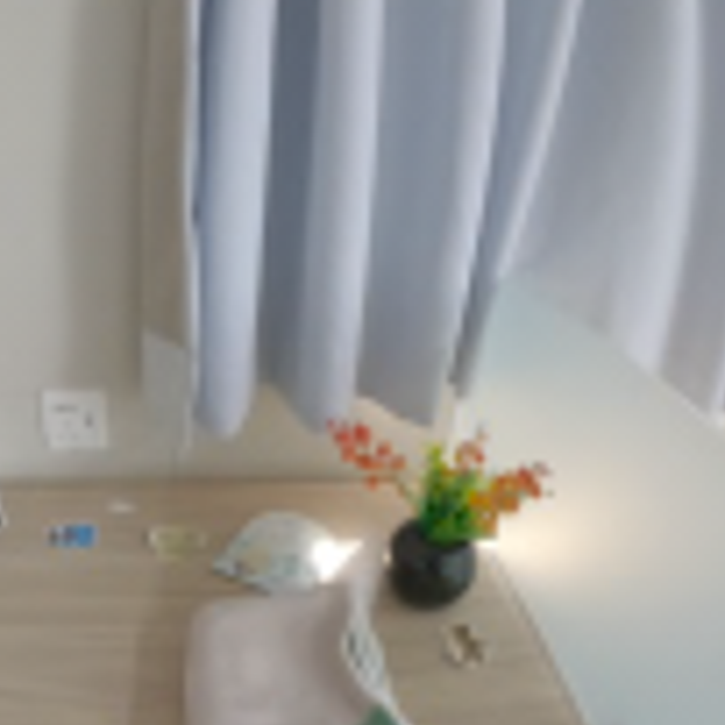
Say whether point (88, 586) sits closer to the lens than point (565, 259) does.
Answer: Yes
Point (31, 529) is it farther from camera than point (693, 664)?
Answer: Yes
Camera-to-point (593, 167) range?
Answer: Around 28.8 inches
